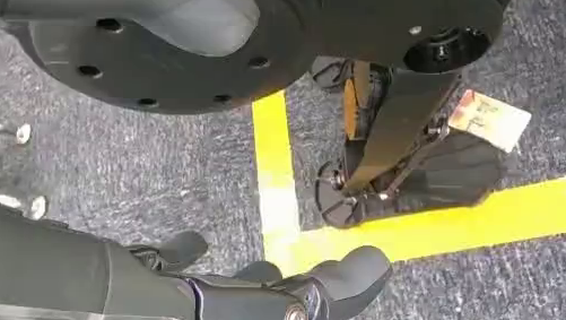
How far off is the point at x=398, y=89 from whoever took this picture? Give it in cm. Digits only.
34.3
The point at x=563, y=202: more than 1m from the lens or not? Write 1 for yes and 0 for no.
0
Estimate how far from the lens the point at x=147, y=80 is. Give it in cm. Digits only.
19.5
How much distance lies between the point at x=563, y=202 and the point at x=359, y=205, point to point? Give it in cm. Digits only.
24.0
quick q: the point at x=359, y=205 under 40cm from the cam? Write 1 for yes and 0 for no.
0
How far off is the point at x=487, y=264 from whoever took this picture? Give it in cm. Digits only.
60.0
